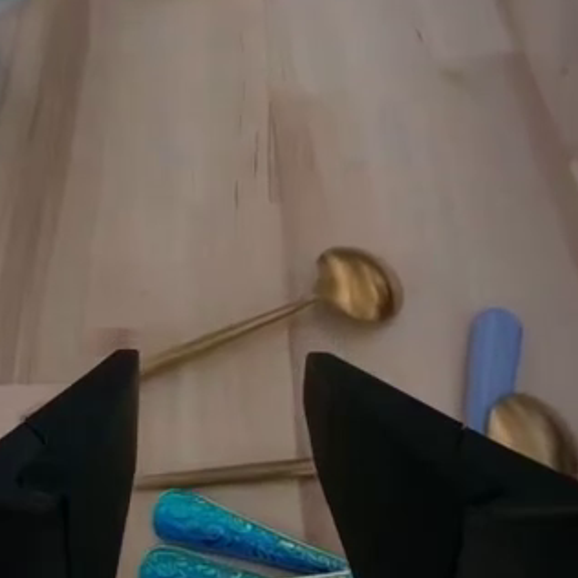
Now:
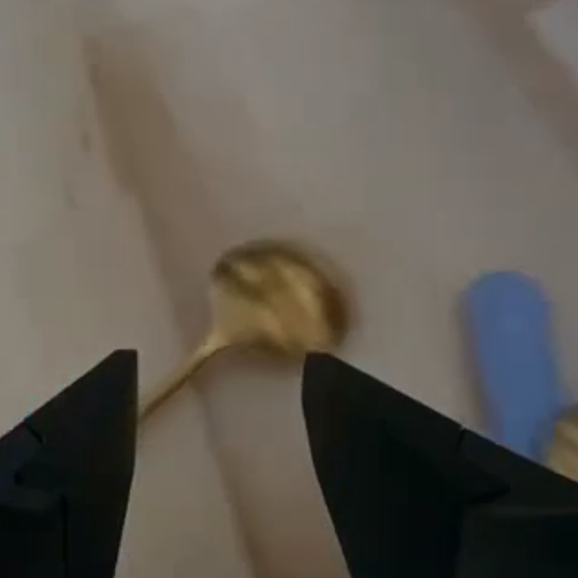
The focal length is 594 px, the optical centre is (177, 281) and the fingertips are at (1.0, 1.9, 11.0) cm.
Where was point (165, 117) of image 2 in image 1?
[313, 159]
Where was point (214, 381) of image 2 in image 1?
[301, 323]
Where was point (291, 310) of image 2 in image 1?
[361, 294]
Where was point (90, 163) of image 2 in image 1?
[255, 176]
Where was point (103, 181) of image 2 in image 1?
[261, 187]
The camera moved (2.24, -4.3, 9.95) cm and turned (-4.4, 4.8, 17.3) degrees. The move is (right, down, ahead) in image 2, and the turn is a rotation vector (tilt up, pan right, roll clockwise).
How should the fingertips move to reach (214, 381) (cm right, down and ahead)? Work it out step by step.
In image 1: (301, 323)
Lens distortion: small
Without the rotation = (301, 323) rotated by (4.4, -4.8, -17.3) degrees = (250, 247)
Disparity in y = 247 - 381 = -134 px
Pixels from centre = 247 - 281 = -34 px
Depth = (focal length · move down - pixels from centre · move ahead) / disparity = (594 · (-4.3) - (-34) · 9.95) / (-134) = (-2554.2 - (-338.3)) / (-134) = -2215.9 / (-134) = 16.5 cm
Right of the camera = (x - centre x) · depth / focal length = (214 - 177) · 16.5 / 594 = 1.0 cm
Down from the camera = (y - centre y) · depth / focal length = (381 - 281) · 16.5 / 594 = 2.8 cm
Offset = (right, down, depth) - fingertips = (1.0, 2.8, 16.5) - (1.0, 1.9, 11.0) = (0.0, 0.9, 5.5) cm
Would the fingertips close on that exact spot? no
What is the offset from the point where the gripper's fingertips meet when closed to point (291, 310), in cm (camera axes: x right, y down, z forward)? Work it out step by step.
In image 1: (361, 294)
Lens distortion: small
Without the rotation = (361, 294) rotated by (4.4, -4.8, -17.3) degrees = (298, 202)
Disparity in y = 202 - 310 = -108 px
Pixels from centre = 202 - 281 = -79 px
Depth = (focal length · move down - pixels from centre · move ahead) / disparity = (594 · (-4.3) - (-79) · 9.95) / (-108) = (-2554.2 - (-786.05)) / (-108) = -1768.15 / (-108) = 16.4 cm
Right of the camera = (x - centre x) · depth / focal length = (291 - 177) · 16.4 / 594 = 3.1 cm
Down from the camera = (y - centre y) · depth / focal length = (310 - 281) · 16.4 / 594 = 0.8 cm
Offset = (right, down, depth) - fingertips = (3.1, 0.8, 16.4) - (1.0, 1.9, 11.0) = (2.1, -1.1, 5.4) cm
Would the fingertips close on that exact spot? no
